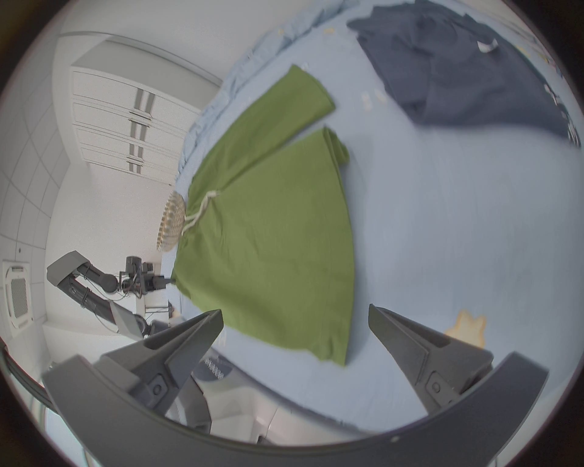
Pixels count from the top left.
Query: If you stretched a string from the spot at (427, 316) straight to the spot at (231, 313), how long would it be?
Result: approx. 21.1 centimeters
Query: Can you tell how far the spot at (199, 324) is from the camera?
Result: approx. 6.8 centimeters
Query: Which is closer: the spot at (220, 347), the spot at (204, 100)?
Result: the spot at (220, 347)
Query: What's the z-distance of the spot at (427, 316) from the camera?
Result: approx. 8.2 centimeters
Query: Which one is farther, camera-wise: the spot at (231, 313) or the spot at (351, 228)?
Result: the spot at (231, 313)
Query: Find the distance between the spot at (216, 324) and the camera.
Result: approx. 8.2 centimeters
